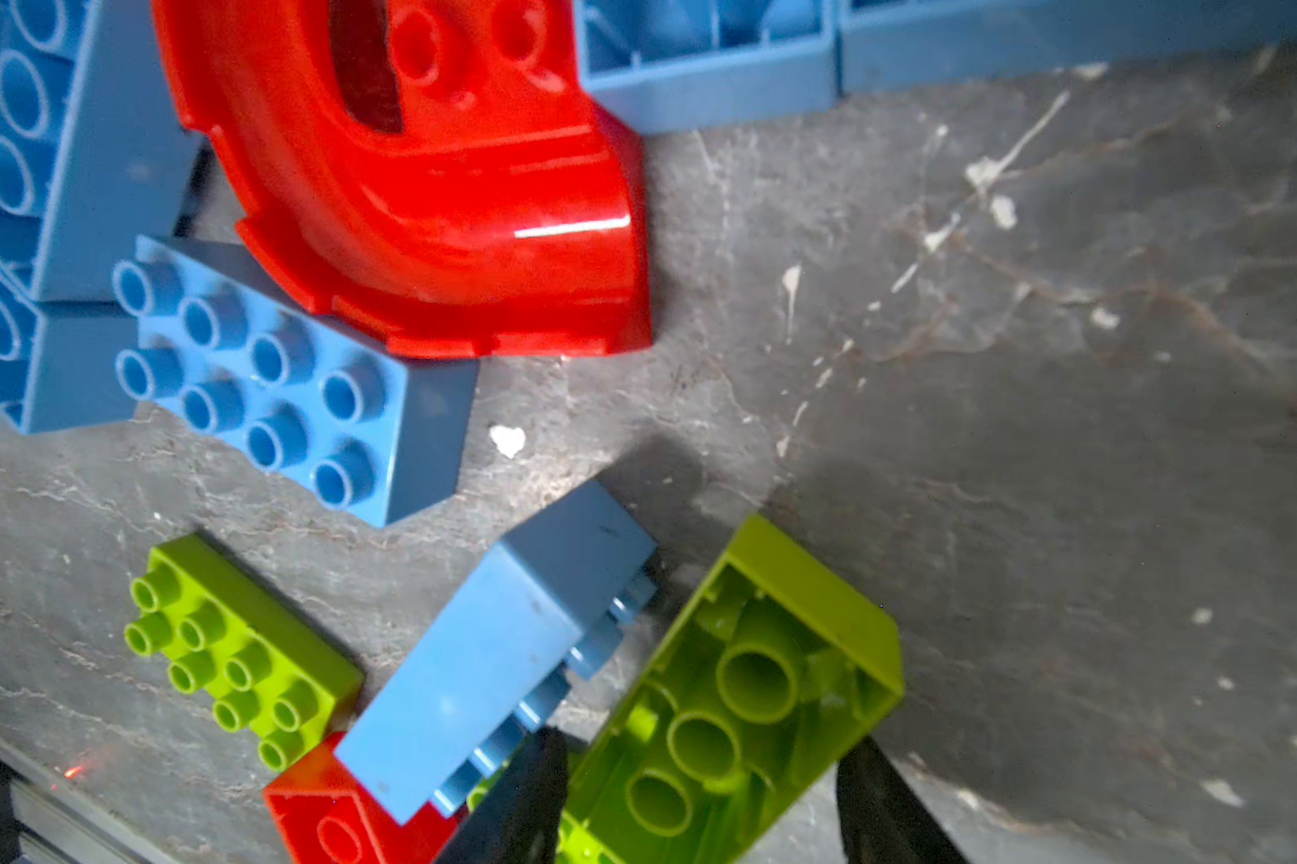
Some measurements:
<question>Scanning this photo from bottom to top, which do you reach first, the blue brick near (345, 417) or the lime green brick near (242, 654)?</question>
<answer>The lime green brick</answer>
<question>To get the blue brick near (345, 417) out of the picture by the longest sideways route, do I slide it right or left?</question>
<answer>Right</answer>
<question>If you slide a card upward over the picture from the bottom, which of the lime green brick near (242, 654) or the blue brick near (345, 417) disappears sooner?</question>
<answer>The lime green brick</answer>
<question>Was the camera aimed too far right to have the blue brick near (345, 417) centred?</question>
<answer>Yes</answer>
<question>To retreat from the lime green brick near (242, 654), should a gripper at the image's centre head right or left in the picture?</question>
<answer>Right</answer>
